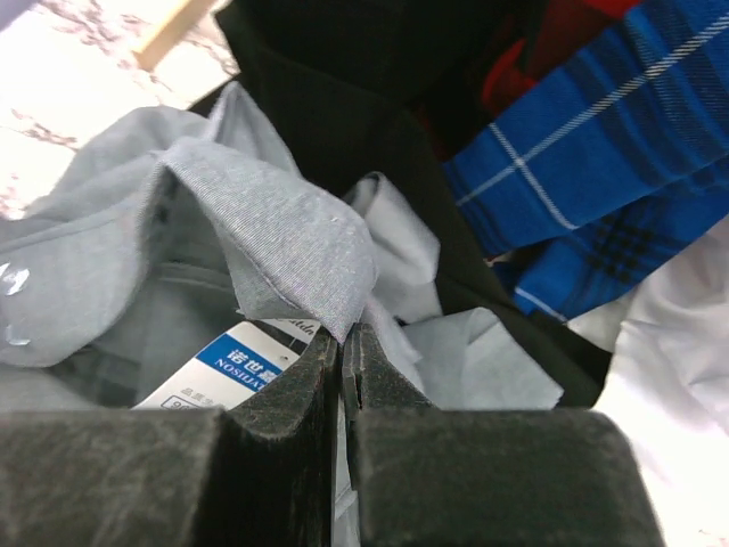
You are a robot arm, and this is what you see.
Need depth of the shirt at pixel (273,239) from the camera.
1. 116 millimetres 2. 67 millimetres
1. 116 millimetres
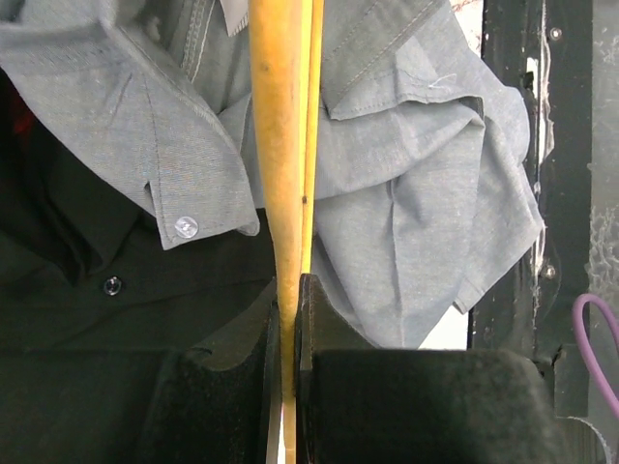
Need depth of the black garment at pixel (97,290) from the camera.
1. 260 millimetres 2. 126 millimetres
1. 260 millimetres
